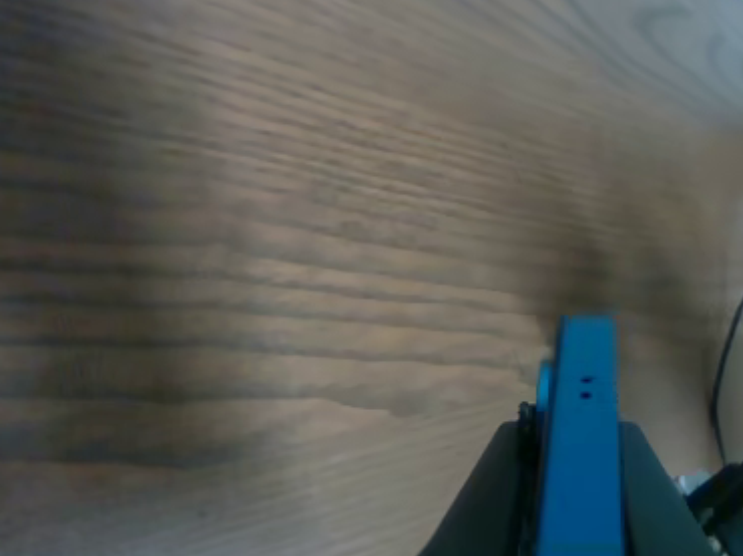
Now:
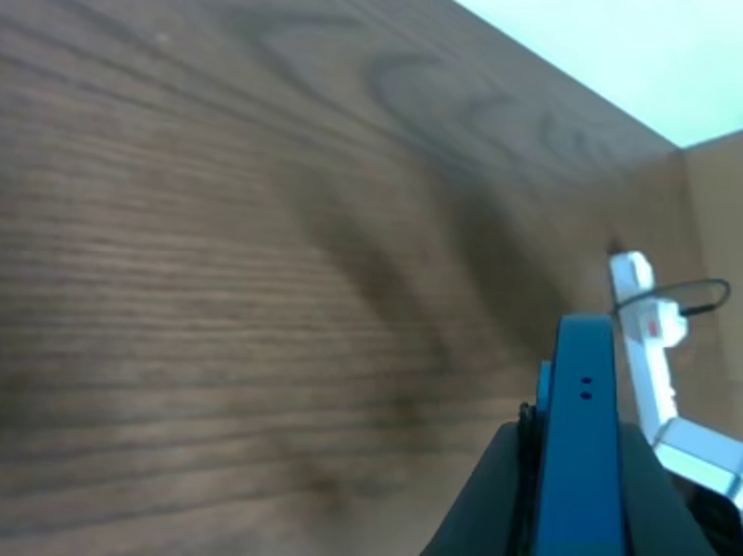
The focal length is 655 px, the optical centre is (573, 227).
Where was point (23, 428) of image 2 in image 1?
[247, 252]
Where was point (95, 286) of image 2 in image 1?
[309, 130]
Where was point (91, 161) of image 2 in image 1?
[311, 9]
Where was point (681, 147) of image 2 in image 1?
out of view
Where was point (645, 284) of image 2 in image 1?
out of view
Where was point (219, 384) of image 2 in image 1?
[408, 246]
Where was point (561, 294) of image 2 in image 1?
[715, 221]
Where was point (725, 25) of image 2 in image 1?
out of view
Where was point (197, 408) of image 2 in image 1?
[388, 265]
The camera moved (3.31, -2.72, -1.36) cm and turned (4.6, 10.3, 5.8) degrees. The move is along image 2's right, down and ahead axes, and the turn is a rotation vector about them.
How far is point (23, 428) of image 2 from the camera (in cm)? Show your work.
Match in image 1: (247, 252)
Lens distortion: too large to triangulate
Depth ≈ 21.2 cm
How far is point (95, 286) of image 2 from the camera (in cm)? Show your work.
Match in image 1: (309, 130)
Lens distortion: small
Corrected for the turn = (309, 130) rotated by (-4.6, -10.3, -5.8) degrees = (156, 212)
Parallax in y = 212 − 286 = -74 px
Pixels from centre = 212 − 227 = -15 px
Depth = (focal length × move down − pixels from centre × move ahead) / parallax = (655 × (-2.72) − (-15) × (-1.36)) / (-74) = (-1781.6 − 20.4) / (-74) = -1802 / (-74) = 24.4 cm
